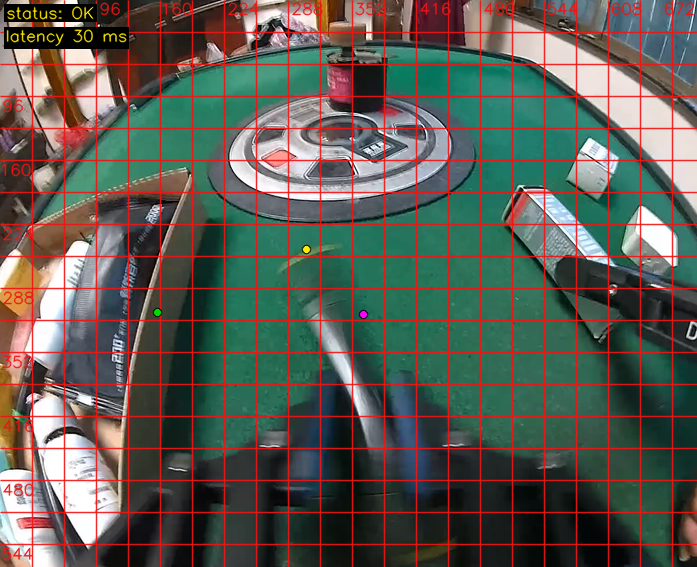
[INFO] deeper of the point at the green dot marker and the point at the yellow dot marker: point at the yellow dot marker
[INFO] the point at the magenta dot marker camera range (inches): 5.8
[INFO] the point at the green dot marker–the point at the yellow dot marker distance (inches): 3.4
